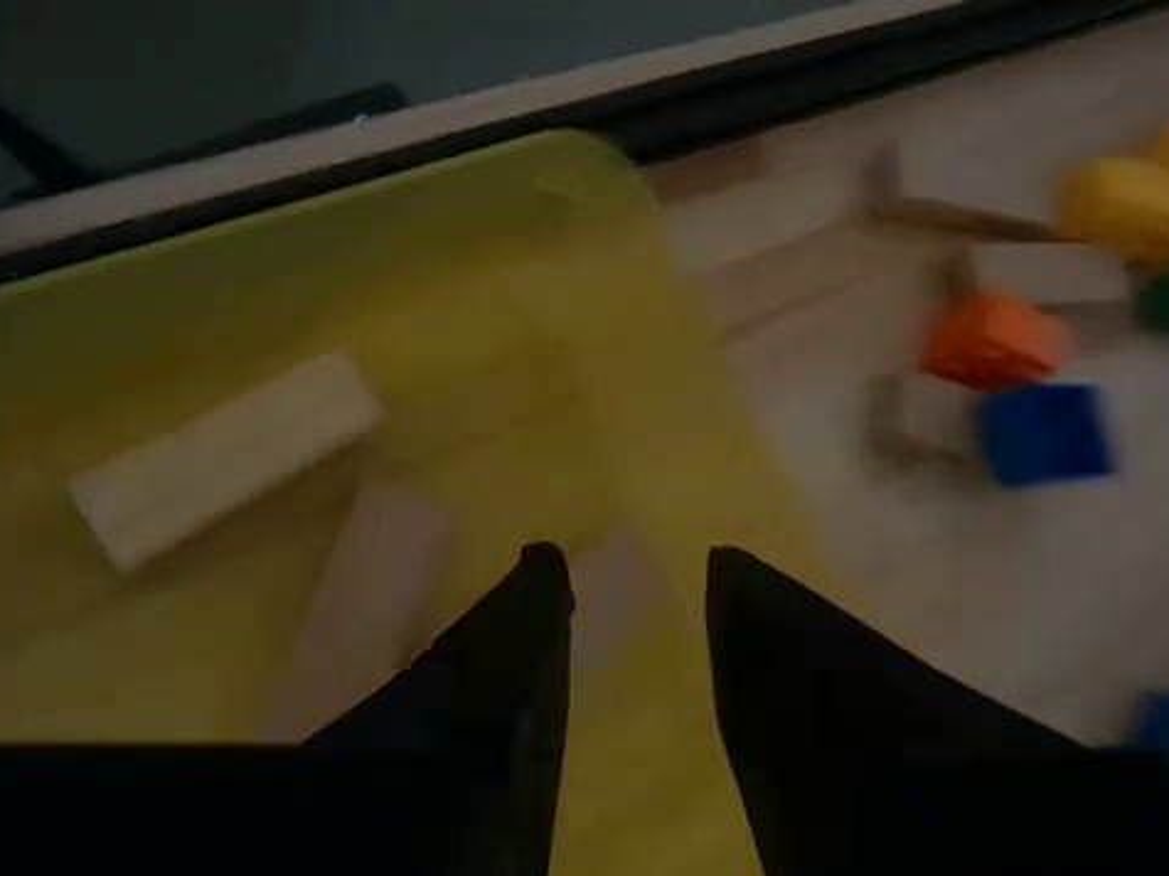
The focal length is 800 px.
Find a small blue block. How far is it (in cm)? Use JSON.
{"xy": [1042, 429], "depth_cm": 25.0}
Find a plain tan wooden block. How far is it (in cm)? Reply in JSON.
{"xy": [171, 483], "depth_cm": 19.1}
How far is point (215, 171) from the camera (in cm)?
21.7
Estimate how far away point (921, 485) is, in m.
0.277
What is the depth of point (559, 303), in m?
0.245
